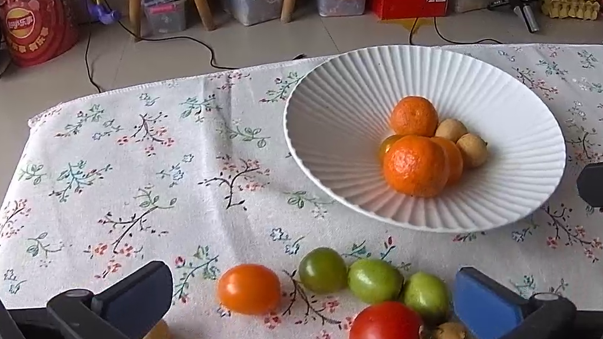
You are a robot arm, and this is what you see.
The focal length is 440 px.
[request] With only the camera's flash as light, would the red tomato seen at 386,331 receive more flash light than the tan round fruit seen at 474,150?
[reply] yes
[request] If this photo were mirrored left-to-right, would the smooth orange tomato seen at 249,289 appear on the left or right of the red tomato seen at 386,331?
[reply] right
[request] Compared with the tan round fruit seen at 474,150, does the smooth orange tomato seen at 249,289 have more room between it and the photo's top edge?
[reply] yes
